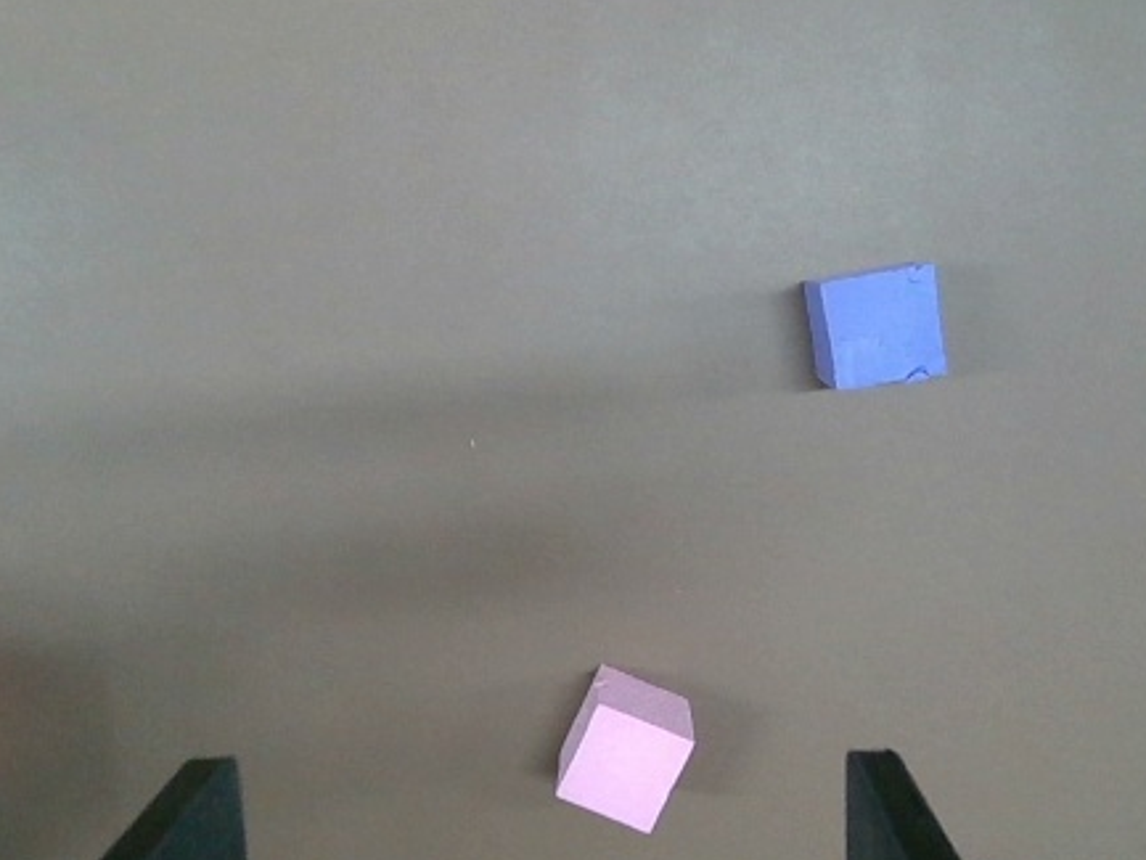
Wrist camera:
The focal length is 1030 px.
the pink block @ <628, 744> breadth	0.065 m
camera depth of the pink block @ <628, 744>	0.572 m
